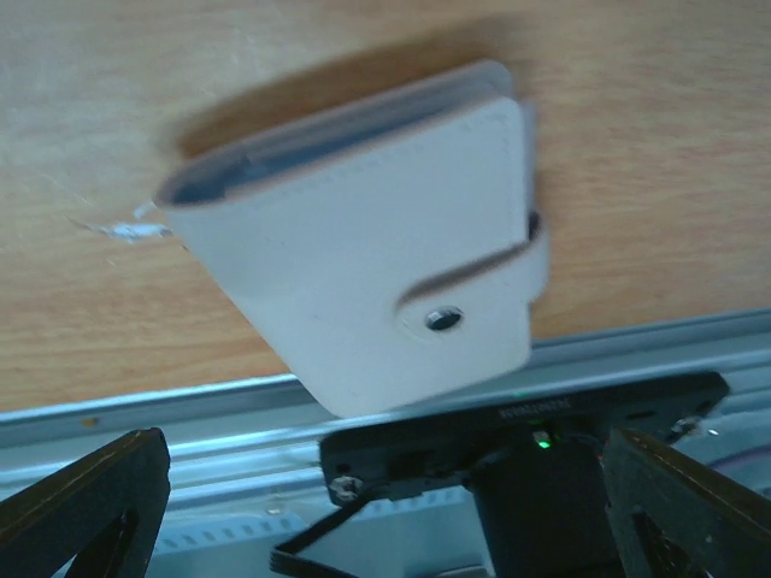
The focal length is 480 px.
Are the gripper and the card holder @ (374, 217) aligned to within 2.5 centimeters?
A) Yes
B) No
B
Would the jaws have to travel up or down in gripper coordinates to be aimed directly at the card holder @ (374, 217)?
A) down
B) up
B
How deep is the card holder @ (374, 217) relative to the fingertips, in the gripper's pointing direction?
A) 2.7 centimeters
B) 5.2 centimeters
A
